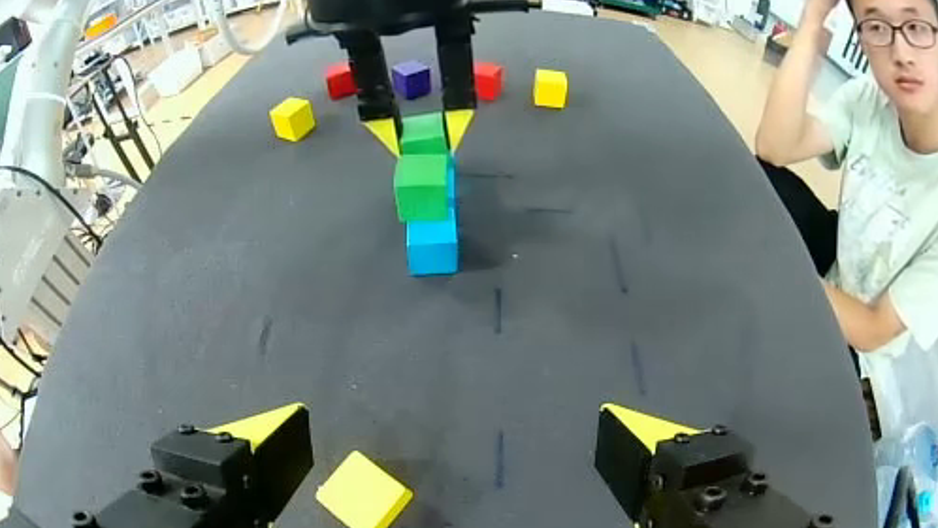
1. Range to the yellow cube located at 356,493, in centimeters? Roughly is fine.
Approximately 15 cm.
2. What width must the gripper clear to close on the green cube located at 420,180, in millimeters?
About 30 mm, judging by the image.
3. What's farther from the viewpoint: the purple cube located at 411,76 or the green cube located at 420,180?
The purple cube is the farther one.
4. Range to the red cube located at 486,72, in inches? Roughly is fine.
Depth: 14 in.
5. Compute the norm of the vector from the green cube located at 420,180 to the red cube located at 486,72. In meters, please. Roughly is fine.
It comes to 0.22 m.
